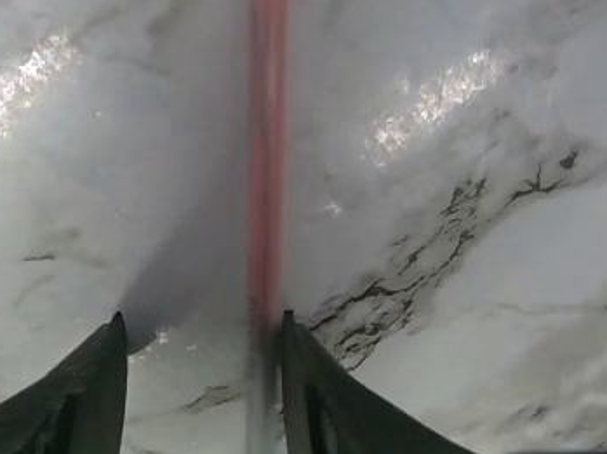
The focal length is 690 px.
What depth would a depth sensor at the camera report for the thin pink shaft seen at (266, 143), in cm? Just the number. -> 13.5
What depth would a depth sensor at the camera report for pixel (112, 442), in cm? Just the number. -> 12.1
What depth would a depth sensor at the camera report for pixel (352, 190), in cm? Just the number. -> 14.1
